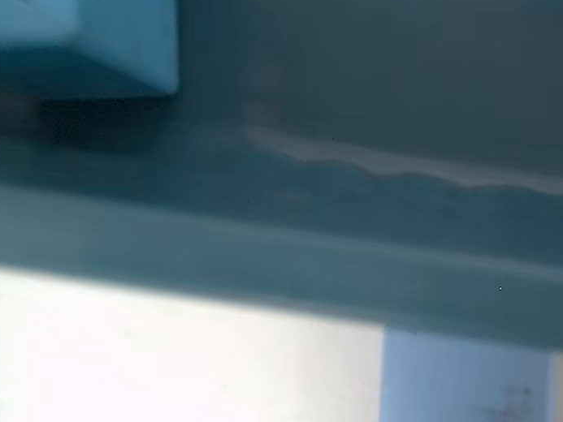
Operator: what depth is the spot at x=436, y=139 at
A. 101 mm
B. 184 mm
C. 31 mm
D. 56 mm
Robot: A. 101 mm
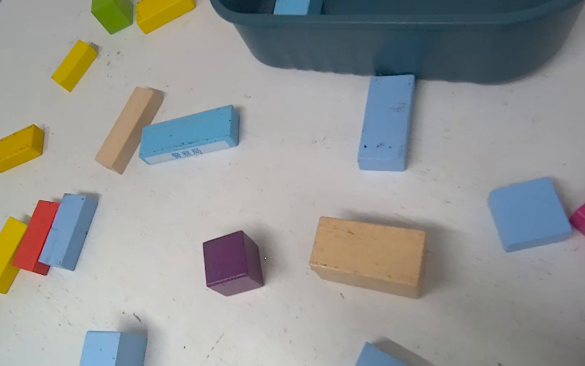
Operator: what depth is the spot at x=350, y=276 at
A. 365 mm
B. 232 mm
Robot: B. 232 mm
